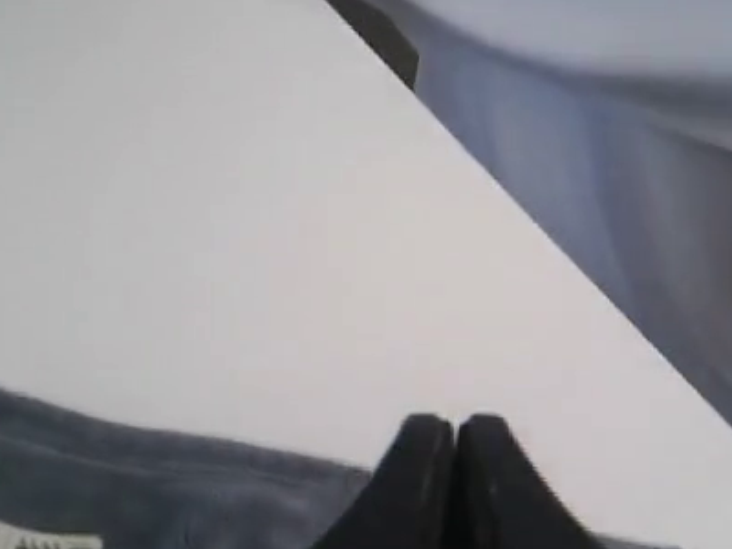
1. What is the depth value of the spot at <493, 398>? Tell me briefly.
The spot at <493, 398> sits about 46 centimeters away.
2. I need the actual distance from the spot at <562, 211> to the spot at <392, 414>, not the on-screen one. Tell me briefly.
My estimate is 78 centimeters.
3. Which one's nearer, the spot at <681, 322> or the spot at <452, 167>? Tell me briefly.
the spot at <452, 167>
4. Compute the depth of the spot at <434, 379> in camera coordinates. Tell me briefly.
I'd estimate 46 centimeters.
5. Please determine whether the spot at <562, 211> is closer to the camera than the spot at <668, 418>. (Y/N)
N
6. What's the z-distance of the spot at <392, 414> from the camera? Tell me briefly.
Estimated at 44 centimeters.
